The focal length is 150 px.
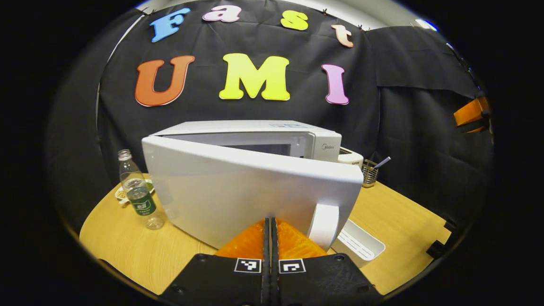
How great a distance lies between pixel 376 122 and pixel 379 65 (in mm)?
509

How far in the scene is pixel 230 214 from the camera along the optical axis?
0.521 ft

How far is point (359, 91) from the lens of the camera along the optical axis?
2.577 ft

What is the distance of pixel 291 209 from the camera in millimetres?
132

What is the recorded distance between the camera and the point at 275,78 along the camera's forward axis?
670 millimetres

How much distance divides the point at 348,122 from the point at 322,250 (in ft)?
2.95

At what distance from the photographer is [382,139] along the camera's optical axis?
33.32 inches

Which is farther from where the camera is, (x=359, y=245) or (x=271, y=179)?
(x=359, y=245)

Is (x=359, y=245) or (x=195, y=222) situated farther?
(x=359, y=245)

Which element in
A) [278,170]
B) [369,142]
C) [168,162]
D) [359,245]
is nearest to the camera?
[278,170]

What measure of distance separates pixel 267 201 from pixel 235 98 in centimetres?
62.5

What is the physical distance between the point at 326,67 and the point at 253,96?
0.48 meters

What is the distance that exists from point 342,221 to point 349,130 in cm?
84.3

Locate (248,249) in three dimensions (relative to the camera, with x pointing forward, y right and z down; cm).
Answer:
(8.5, -1.7, 7.7)

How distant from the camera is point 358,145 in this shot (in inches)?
34.34

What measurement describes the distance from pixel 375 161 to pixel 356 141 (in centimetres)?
26.7

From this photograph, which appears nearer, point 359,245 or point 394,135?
point 359,245

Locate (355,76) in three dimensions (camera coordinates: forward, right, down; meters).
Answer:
(0.757, 0.543, -0.566)

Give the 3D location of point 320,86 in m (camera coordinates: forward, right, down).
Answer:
(0.727, 0.261, -0.413)

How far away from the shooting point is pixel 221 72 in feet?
1.91

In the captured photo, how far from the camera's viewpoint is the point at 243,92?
644 mm

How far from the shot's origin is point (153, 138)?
0.18 metres

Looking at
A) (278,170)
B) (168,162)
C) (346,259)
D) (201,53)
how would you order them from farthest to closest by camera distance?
(201,53) > (168,162) > (278,170) > (346,259)
